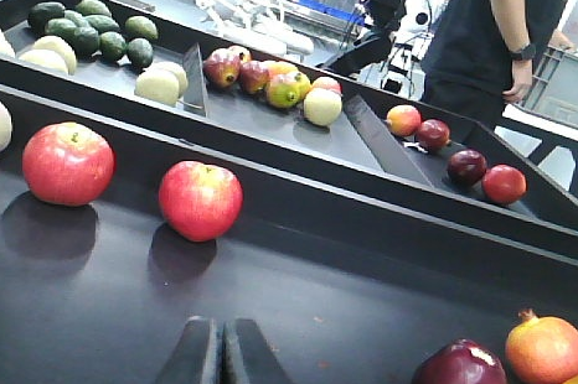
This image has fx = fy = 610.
For a narrow frame that holds only half the photo, right or left, which half should go in so the red apple is included? left
Does the red apple lie within pixel columns 0 to width / 2? yes
